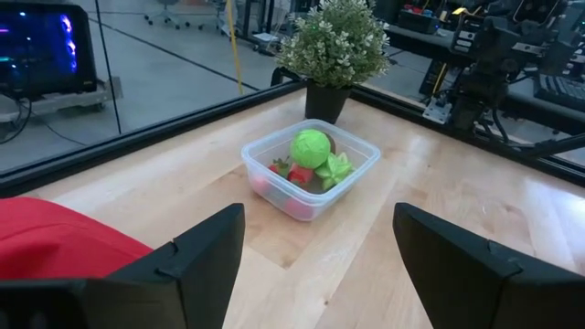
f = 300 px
Fingertips to the bright green leafy toy vegetable at pixel (x=335, y=169): how far? In millimetres, please. Digits only.
Answer: 257
